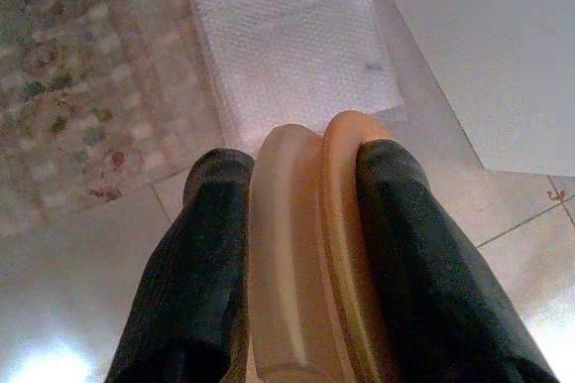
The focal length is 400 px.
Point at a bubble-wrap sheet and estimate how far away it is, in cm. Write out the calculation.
Position in the image: (289, 37)
Opposite edges: (211, 64), (376, 14)
Apparent span = sqrt((376 - 211)^2 + (64 - 14)^2) = 172 px
Physical span: about 28.0 cm
Depth = focal length * physical span / apparent span = 400 * 28.0 / 172 = 65.1 cm
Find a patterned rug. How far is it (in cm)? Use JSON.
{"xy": [71, 86], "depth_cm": 65.7}
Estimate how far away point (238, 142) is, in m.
0.650
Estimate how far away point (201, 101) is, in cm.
65.3
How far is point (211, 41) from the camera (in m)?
0.651
